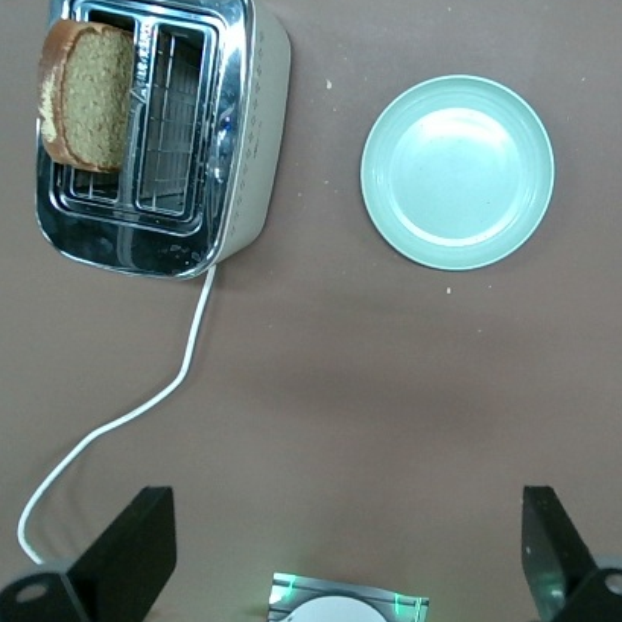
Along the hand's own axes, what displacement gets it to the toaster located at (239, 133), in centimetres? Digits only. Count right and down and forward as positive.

-10.3, -14.5, +29.6

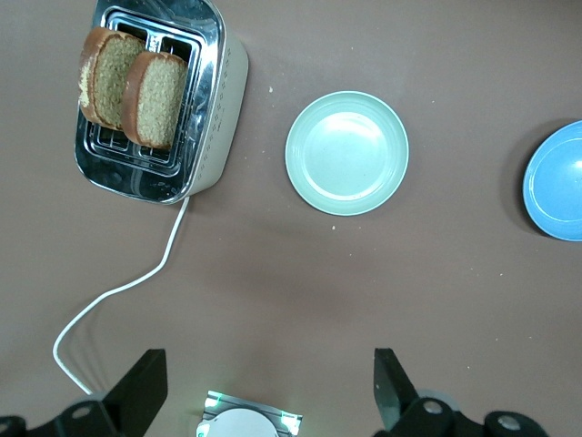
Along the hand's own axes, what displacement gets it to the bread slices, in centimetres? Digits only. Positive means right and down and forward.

-13.9, -18.0, +25.3

